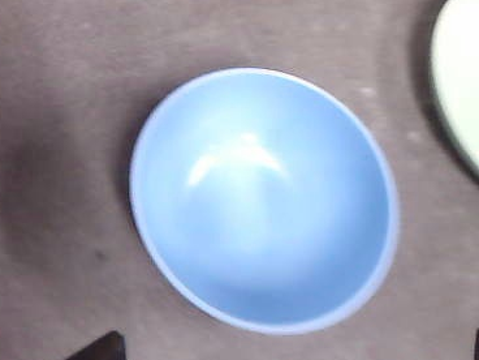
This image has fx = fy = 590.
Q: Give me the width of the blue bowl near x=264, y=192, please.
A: 5.5 in
